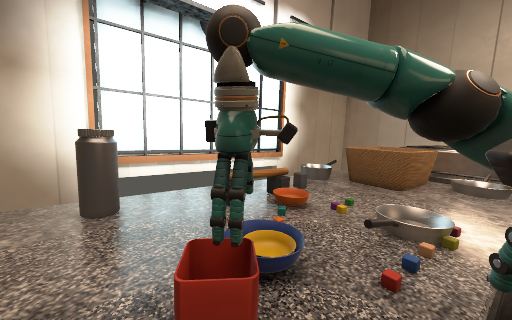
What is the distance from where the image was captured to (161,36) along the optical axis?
150.6 centimetres

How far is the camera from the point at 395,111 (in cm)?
29.3

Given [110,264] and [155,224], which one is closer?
[110,264]

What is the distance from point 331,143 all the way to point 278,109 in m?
1.056

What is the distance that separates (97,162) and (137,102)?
97.1 cm

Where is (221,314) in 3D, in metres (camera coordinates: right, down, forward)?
(-0.040, 0.178, 0.250)

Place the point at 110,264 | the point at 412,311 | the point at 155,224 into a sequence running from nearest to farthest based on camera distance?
the point at 412,311
the point at 110,264
the point at 155,224

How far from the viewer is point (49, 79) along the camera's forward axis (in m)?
1.233

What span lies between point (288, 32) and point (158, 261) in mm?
499

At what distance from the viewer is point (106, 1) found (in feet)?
4.348

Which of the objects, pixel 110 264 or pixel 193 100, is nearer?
pixel 110 264

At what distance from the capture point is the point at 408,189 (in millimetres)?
1216

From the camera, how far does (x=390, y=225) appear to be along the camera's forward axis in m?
0.587

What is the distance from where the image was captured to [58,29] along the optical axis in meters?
1.230

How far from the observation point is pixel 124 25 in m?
1.393

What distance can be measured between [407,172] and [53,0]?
214.6 centimetres

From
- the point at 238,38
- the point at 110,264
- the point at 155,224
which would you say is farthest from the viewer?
the point at 155,224

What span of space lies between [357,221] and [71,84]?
5.501ft

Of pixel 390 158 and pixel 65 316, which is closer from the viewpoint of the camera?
pixel 65 316

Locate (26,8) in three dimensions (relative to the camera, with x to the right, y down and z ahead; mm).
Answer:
(-1214, -801, 1149)

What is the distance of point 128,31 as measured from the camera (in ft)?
4.622

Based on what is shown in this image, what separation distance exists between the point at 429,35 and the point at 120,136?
3009 mm

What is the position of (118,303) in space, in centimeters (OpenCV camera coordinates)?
(-22.6, 23.6, 35.7)
